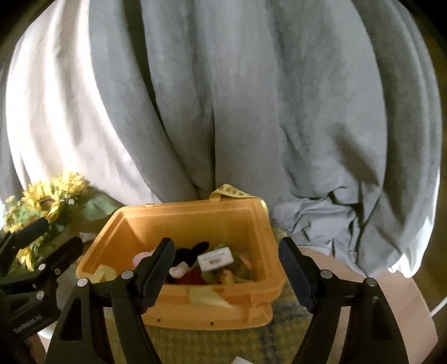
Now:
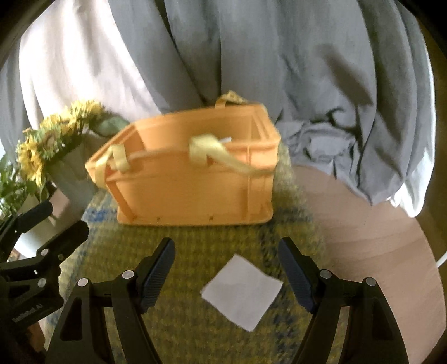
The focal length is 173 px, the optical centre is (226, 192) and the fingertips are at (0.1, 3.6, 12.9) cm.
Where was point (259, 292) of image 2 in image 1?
out of view
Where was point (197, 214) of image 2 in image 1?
[198, 318]
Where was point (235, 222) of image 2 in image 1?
[236, 327]
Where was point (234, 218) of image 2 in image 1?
[235, 323]
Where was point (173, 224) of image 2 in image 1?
[175, 327]
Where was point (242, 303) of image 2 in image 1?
out of view
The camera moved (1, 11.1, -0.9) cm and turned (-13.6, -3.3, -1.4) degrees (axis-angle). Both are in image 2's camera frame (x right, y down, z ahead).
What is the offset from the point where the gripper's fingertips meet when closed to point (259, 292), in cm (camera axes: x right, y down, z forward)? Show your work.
Match in image 1: out of view, so can't triangulate
Depth ≈ 18.0 cm
Right of the camera ≈ 3.9 cm
Down from the camera ≈ 12.0 cm
Offset = (right, down, depth) - fingertips = (3.9, 12.0, 18.0) - (0.1, 3.6, 12.9) = (3.8, 8.4, 5.1) cm
Would closing now pinch that exact spot? no
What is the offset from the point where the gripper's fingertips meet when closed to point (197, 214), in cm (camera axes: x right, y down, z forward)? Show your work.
Match in image 1: (198, 318)
Lens distortion: too large to triangulate
Depth ≈ 27.2 cm
Right of the camera = (x - centre x) × depth / focal length = (197 - 226) × 27.2 / 173 = -4.6 cm
Down from the camera = (y - centre y) × depth / focal length = (214 - 192) × 27.2 / 173 = 3.5 cm
Offset = (right, down, depth) - fingertips = (-4.6, 3.5, 27.2) - (0.1, 3.6, 12.9) = (-4.7, -0.1, 14.3) cm
Would closing now pinch that exact spot? no
